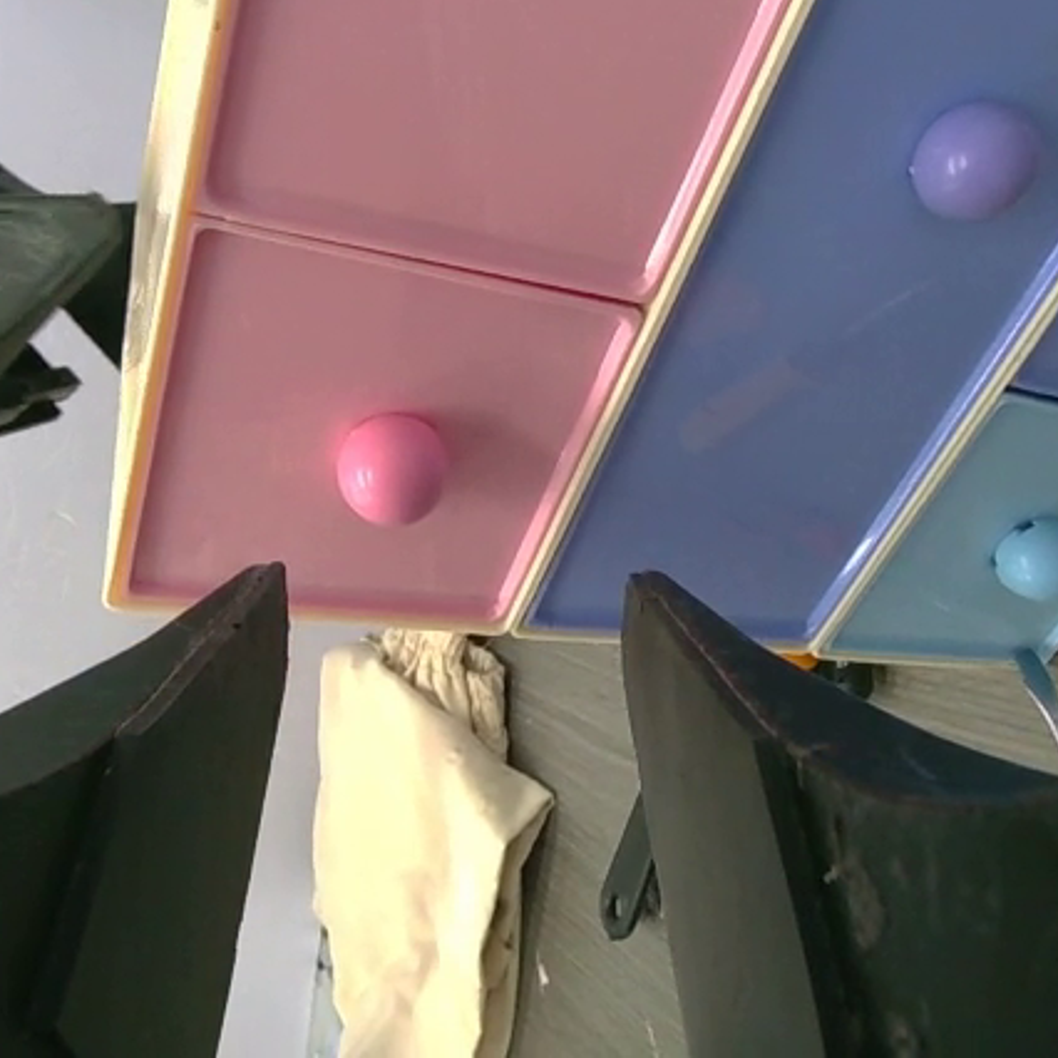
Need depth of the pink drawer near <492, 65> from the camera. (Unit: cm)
13.7
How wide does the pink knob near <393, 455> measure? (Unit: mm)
18
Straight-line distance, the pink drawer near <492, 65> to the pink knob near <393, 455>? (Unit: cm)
6.3
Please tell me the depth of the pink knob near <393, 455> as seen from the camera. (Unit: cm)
16.3
